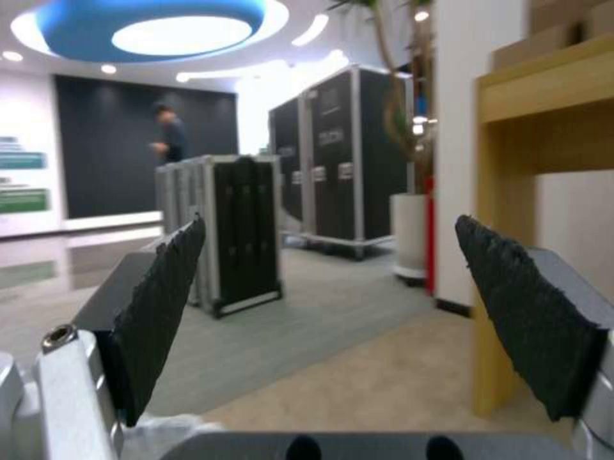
1. What is the true 3D distance from the spot at pixel (277, 331) to the spot at pixel (247, 355), in m? Answer in JSON.
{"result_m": 0.23}
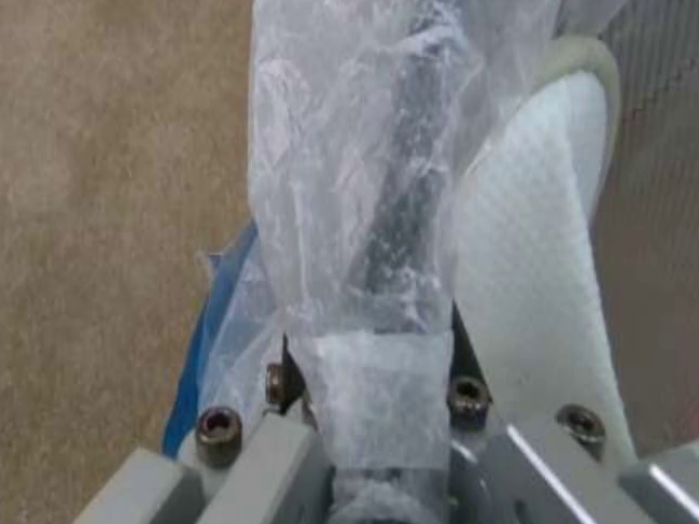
2. What is the true 3D distance from the slipper at (537, 240) to the spot at pixel (97, 433), in m? Answer in JSON.
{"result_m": 0.34}
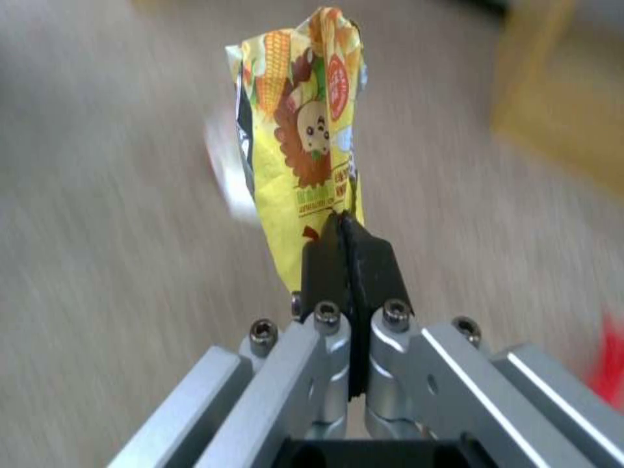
3. What is the true 3D distance from the spot at pixel (270, 169) to the wrapper at (302, 136), in m? Answer in JSON.
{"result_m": 0.02}
